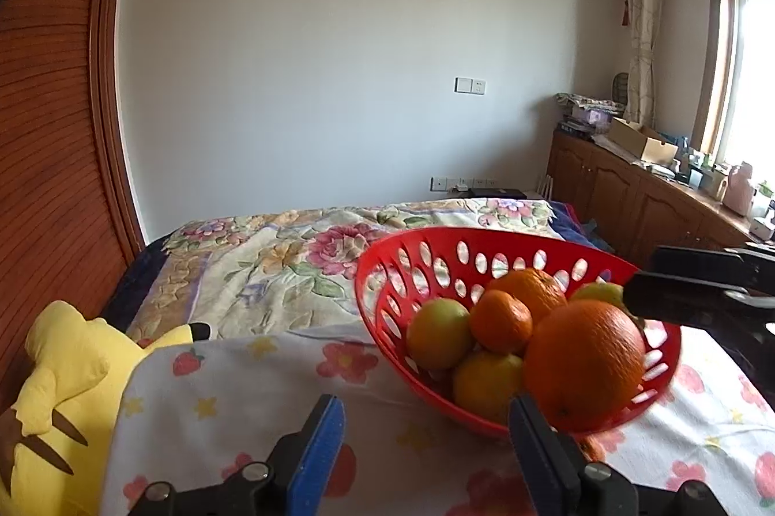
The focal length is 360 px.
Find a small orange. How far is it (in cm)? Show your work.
Pixel: (499, 320)
Endpoints: (485, 348), (516, 298)
Apparent size = sqrt((516 - 485)^2 + (348 - 298)^2) = 59 px
Real size ≈ 4.0 cm
Depth = focal length * real size / apparent size = 360 * 4.0 / 59 = 24.4 cm
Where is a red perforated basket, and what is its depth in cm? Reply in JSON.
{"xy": [409, 268], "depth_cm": 31.0}
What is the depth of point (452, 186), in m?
2.022
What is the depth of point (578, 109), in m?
1.655
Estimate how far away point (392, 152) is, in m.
1.813
